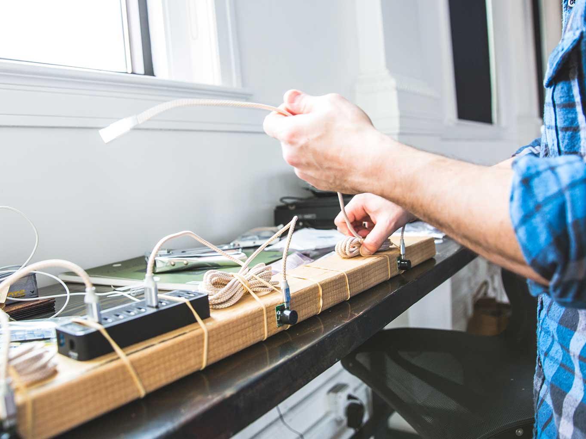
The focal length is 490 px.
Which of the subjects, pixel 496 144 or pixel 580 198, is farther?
pixel 496 144

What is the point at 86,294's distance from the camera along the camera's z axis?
42 centimetres

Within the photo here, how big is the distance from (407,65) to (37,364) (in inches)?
78.1

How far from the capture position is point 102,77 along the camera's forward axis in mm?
1029

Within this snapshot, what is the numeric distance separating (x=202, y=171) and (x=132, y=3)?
49cm

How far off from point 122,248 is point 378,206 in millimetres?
623

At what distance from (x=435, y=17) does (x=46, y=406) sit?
2527 millimetres

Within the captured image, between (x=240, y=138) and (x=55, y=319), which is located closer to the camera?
(x=55, y=319)

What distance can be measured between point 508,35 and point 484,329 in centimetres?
232

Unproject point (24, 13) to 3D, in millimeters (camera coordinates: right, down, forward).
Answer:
(-621, -479, 1099)

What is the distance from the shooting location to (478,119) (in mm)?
3103

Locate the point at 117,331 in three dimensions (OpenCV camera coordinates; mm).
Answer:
(-146, 93, 400)

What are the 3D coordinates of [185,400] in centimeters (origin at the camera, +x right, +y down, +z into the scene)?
(-9, 15, 39)

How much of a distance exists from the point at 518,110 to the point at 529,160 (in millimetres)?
3637

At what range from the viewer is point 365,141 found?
509mm

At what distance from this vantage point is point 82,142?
1.02 metres

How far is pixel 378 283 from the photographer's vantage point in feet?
2.47

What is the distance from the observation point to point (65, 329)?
398mm

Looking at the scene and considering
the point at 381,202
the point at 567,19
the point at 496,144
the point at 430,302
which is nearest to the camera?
the point at 567,19

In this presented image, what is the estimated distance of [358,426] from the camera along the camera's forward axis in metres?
1.68

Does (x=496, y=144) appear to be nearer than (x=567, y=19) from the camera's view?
No

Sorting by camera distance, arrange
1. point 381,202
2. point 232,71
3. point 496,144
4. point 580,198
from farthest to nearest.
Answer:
point 496,144 > point 232,71 > point 381,202 > point 580,198

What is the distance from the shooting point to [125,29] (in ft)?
4.24
